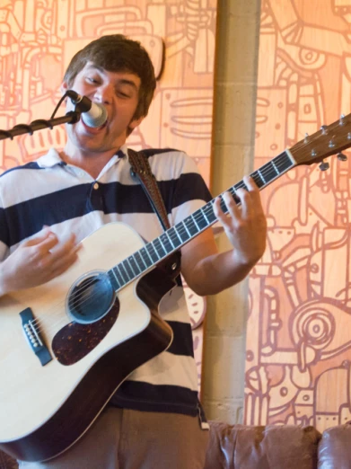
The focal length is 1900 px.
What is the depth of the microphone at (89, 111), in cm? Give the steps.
Opposite edges: (65, 94), (107, 115)
Actual size across the line of sight ≈ 9.7 cm
Size in pixels = √((107 − 65)² + (115 − 94)²) = 47 px
Depth = focal length × actual size ÷ size in pixels = 1900 × 9.7 ÷ 47 = 392.1 cm
